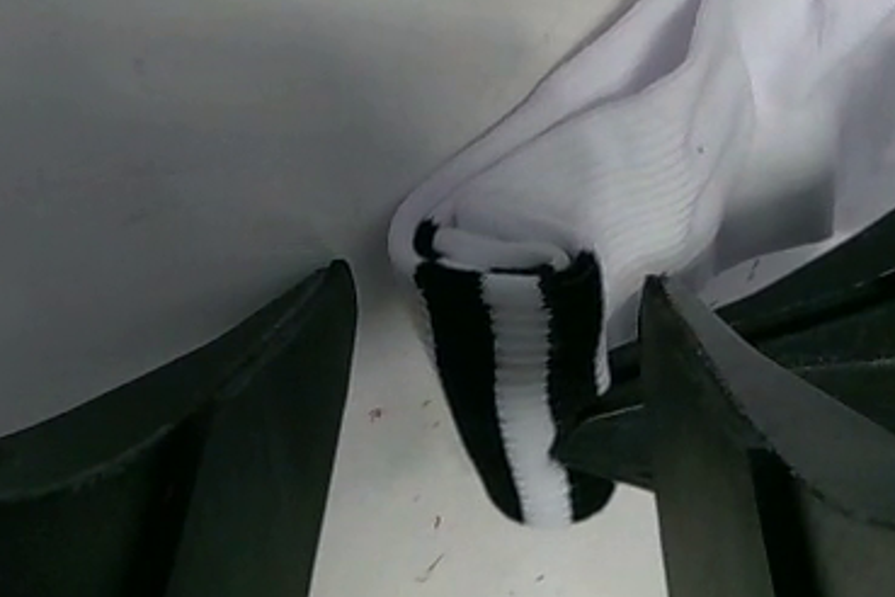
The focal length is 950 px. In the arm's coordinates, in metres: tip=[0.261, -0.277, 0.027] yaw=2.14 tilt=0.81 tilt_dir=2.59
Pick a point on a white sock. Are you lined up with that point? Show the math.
White sock: pixel (842, 32)
Spot straight below the gripper: (492, 291)
Offset right in the picture: about 0.114 m
Offset up in the picture: about 0.008 m
Picture right, in the arm's axes = (cos(yaw), sin(yaw)) = (cos(2.14), sin(2.14)) = (-0.539, 0.842)
Picture up, in the arm's axes = (-sin(yaw), cos(yaw)) = (-0.842, -0.539)
Move = offset right * picture right + offset up * picture up = 0.114 * (-0.539, 0.842) + 0.008 * (-0.842, -0.539) = (-0.068, 0.092) m
Target = tip + move = (0.261, -0.277) + (-0.068, 0.092) = (0.193, -0.185) m
Length of the move = sqrt((-0.068)^2 + 0.092^2) = 0.114 m
Lined up (within 0.02 m)? 0.114 >= 0.02, so no
